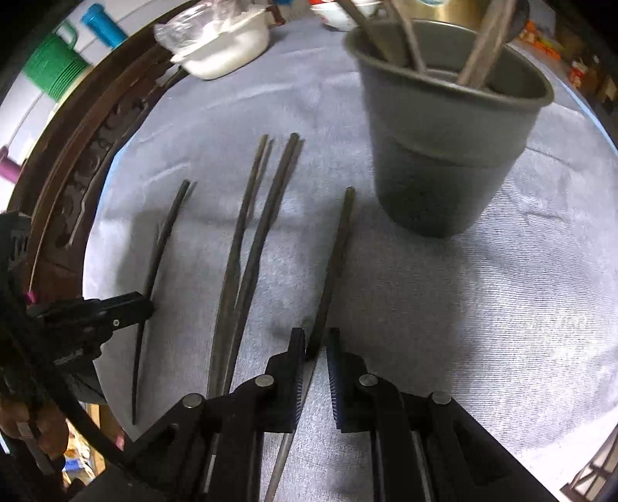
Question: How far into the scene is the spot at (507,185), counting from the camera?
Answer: 4.6 inches

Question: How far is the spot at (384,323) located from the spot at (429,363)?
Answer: 1.4 inches

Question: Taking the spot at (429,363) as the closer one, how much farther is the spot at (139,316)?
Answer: 1.7 inches

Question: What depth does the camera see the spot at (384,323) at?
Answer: 4.8 inches

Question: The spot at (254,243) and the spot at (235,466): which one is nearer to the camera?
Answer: the spot at (235,466)

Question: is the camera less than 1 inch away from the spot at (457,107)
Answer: no

